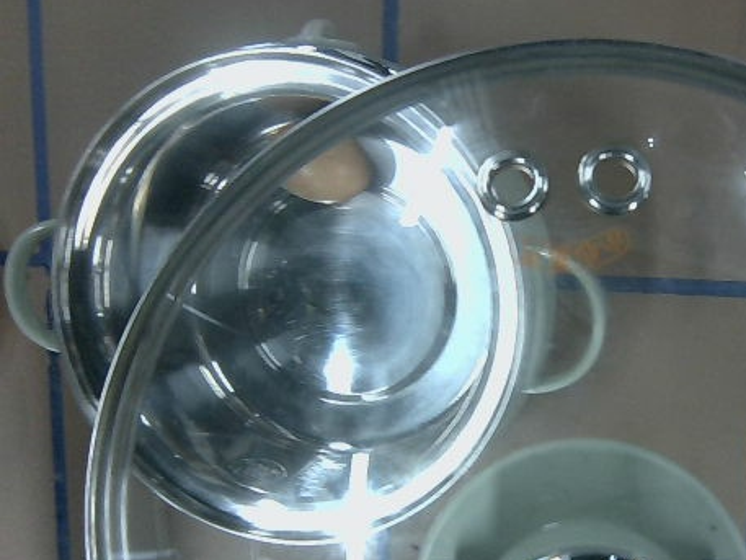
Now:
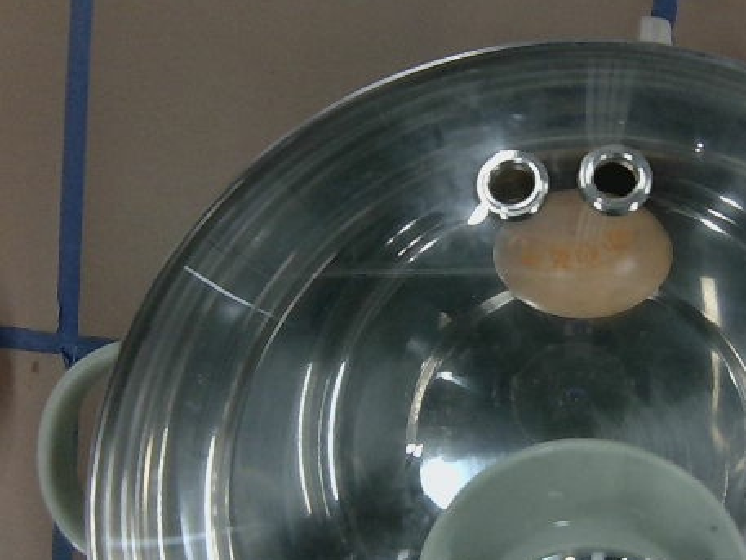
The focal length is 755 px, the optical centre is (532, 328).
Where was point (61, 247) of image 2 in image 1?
[38, 196]
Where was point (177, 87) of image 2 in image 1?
[99, 87]
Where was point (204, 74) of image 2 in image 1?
[115, 77]
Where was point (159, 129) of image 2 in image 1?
[90, 115]
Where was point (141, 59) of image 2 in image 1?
[76, 71]
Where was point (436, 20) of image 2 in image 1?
[252, 29]
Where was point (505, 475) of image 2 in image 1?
moved
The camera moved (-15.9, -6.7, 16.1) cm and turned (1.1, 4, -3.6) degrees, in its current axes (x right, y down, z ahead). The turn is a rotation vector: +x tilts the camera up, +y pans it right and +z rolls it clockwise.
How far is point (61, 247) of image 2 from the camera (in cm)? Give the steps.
Same point in image 1: (38, 196)
Lens distortion: small
Corrected for the turn = (38, 196) rotated by (-1.1, -4, 3.6) degrees = (-29, 171)
Parallax in x = -29 - 61 = -90 px
Pixels from centre = -29 - 532 = -561 px
Depth = (focal length * move right - pixels from centre * move ahead) / parallax = (755 * (-15.9) - (-561) * 16.1) / (-90) = (-12004.5 - (-9032.1)) / (-90) = -2972.4 / (-90) = 33.0 cm
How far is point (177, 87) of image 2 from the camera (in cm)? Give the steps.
Same point in image 1: (99, 87)
Lens distortion: small
Corrected for the turn = (99, 87) rotated by (-1.1, -4, 3.6) degrees = (46, 64)
Parallax in x = 46 - 177 = -131 px
Pixels from centre = 46 - 532 = -486 px
Depth = (focal length * move right - pixels from centre * move ahead) / parallax = (755 * (-15.9) - (-486) * 16.1) / (-131) = (-12004.5 - (-7824.6)) / (-131) = -4179.9 / (-131) = 31.9 cm
